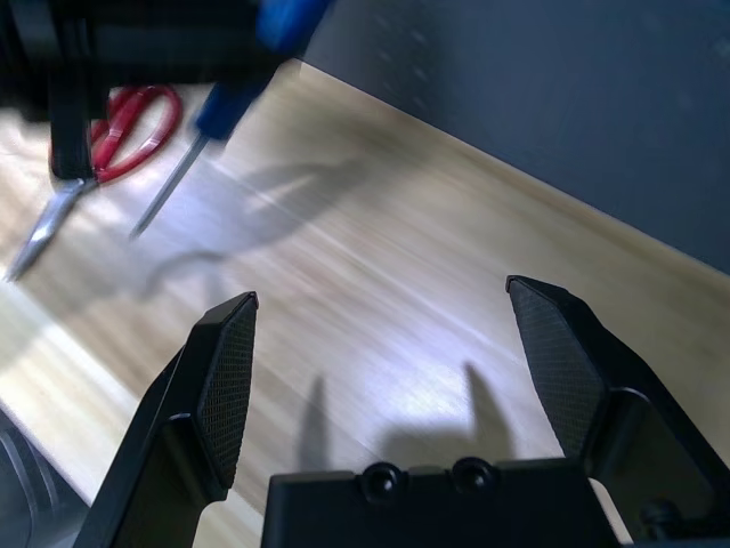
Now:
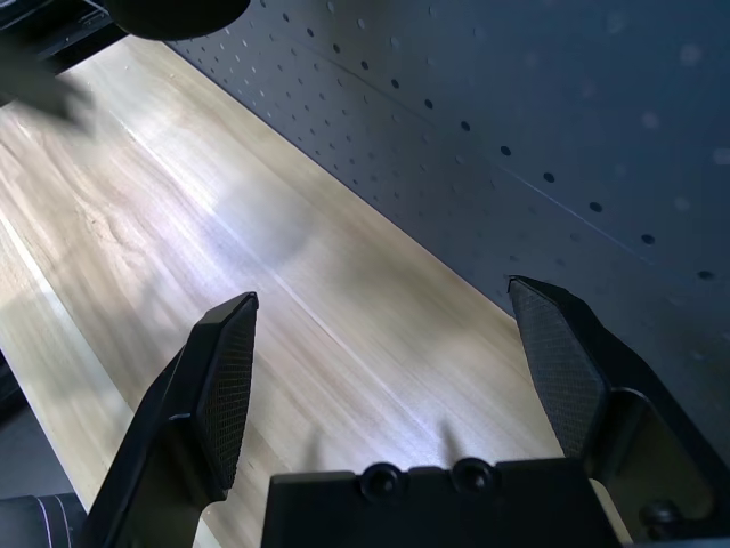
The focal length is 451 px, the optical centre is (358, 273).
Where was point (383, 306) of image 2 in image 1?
[332, 160]
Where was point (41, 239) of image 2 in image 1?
out of view
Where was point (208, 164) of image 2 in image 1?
hidden
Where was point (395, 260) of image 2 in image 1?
[337, 111]
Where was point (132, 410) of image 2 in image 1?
[73, 319]
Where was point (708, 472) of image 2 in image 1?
on the gripper
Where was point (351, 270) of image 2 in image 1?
[291, 129]
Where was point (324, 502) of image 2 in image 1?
on the gripper
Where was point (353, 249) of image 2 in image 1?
[288, 108]
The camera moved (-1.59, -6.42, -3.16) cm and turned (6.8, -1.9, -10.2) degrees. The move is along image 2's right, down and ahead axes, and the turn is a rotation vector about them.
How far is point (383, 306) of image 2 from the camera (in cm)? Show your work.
Same point in image 1: (332, 160)
Lens distortion: small
Corrected for the turn = (332, 160) rotated by (-6.8, 1.9, 10.2) degrees = (363, 214)
Disparity in y = 214 − 306 = -92 px
Pixels from centre = 214 − 273 = -59 px
Depth = (focal length × move down − pixels from centre × move ahead) ÷ disparity = (451 × (-6.42) − (-59) × (-3.16)) ÷ (-92) = (-2895.42 − 186.44) ÷ (-92) = -3081.86 ÷ (-92) = 33.5 cm
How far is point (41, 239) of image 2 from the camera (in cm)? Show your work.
Same point in image 1: out of view, so can't triangulate
Estimated depth ≈ 37.9 cm
